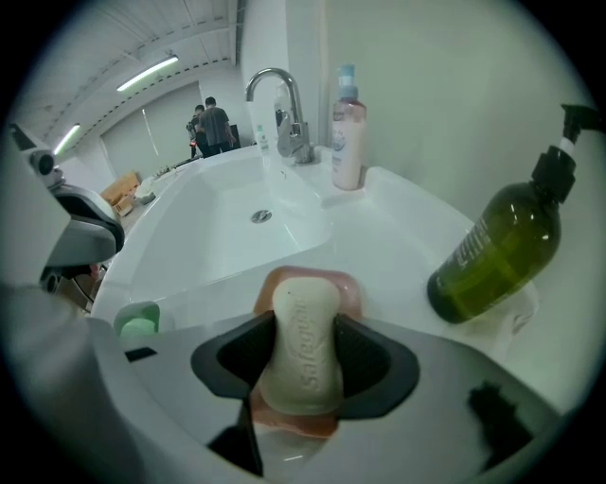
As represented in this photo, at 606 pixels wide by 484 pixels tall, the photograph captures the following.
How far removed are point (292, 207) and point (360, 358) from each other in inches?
12.95

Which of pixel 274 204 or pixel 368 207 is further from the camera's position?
pixel 274 204

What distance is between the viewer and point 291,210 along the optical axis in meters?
0.359

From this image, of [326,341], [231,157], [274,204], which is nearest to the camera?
[326,341]

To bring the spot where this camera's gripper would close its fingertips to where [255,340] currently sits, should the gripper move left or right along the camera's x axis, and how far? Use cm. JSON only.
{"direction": "left", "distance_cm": 2.2}

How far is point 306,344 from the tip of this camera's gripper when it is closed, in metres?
0.030

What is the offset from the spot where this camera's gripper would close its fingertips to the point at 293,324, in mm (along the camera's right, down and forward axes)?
(-1, 1, -19)

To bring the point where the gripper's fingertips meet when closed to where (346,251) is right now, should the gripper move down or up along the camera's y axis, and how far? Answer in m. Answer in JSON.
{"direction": "up", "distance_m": 0.043}

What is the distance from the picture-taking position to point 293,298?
0.317 ft

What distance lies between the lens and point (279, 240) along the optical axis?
14.29 inches

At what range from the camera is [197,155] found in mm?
2592

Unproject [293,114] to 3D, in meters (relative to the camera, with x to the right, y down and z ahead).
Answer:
(-0.028, -0.320, 0.282)

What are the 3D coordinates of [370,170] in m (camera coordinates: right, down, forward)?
(0.108, -0.120, 0.207)

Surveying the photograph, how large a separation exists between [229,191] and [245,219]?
248 millimetres

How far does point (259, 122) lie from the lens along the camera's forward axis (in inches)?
20.91

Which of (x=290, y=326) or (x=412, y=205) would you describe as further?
(x=412, y=205)

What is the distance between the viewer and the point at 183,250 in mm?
281

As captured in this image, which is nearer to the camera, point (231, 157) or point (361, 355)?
point (361, 355)

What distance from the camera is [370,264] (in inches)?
5.73

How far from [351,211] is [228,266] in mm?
291

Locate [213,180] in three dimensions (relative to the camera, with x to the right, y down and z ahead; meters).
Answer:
(-0.396, -0.277, 0.530)

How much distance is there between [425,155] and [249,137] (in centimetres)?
381.3

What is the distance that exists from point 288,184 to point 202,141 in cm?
340.8

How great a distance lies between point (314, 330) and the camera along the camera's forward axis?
0.280ft

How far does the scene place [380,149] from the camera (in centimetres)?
36.2

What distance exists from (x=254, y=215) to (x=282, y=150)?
0.734 ft

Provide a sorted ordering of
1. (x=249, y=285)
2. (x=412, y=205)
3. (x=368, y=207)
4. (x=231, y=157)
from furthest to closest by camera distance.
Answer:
(x=231, y=157)
(x=368, y=207)
(x=412, y=205)
(x=249, y=285)
